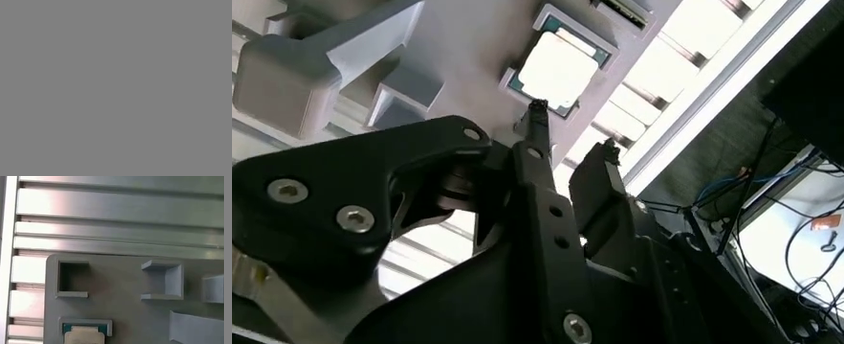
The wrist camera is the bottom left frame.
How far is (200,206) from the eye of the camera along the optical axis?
0.321 metres

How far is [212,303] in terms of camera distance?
0.983ft

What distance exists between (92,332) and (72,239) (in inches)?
4.26

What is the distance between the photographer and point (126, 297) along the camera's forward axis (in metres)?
0.288

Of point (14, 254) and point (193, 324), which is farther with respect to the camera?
point (14, 254)

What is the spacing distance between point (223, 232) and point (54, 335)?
229 mm

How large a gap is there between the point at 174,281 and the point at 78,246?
0.113m

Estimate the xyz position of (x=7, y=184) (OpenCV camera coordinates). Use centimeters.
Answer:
(-12.3, -8.9, 29.6)

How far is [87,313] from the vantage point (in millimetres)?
280

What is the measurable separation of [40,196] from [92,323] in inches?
6.27

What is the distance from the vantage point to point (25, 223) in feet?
0.965

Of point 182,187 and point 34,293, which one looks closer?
point 34,293

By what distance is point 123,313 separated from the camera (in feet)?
0.935

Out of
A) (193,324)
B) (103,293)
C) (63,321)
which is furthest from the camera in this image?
(103,293)

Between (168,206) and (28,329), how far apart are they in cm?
21.7

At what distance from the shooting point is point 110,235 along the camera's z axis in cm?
30.4

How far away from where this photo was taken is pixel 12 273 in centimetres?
28.4

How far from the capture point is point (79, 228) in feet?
0.987

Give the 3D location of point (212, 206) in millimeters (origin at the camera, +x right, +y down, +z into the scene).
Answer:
(117, -62, 323)

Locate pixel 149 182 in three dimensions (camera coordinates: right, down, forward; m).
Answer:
(0.043, -0.090, 0.317)

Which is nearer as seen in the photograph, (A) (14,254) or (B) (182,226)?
(A) (14,254)

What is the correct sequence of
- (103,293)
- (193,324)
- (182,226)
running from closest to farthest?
(193,324) < (103,293) < (182,226)

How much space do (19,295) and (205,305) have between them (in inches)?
8.36
